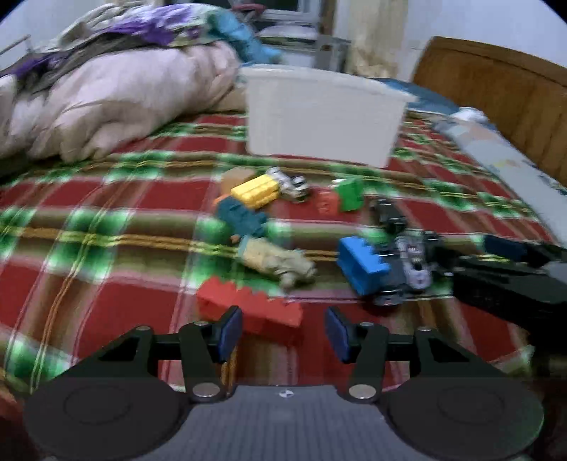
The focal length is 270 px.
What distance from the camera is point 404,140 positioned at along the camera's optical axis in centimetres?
59.7

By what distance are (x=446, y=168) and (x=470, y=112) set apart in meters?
0.621

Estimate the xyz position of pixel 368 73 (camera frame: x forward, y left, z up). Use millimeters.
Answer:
(1533, -615, 1294)

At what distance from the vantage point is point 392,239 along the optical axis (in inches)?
10.33

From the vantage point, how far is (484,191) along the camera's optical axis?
0.440 metres

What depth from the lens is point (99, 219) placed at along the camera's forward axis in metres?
0.237

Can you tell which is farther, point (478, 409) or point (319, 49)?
point (319, 49)

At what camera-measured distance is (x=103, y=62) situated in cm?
31.7

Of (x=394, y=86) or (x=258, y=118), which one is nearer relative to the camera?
(x=258, y=118)

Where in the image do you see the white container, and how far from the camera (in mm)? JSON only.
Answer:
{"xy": [323, 117], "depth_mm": 354}

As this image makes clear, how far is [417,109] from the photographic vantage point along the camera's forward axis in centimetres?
85.3

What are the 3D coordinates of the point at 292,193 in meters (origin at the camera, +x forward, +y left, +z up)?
(0.282, -0.010, 0.063)

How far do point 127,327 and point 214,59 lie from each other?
60.6 cm

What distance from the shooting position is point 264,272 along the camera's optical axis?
213mm

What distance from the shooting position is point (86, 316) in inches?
6.43

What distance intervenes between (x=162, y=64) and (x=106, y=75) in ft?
0.409

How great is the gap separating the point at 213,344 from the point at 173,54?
1.986 ft

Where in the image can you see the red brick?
(248, 307)

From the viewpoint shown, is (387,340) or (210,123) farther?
(210,123)
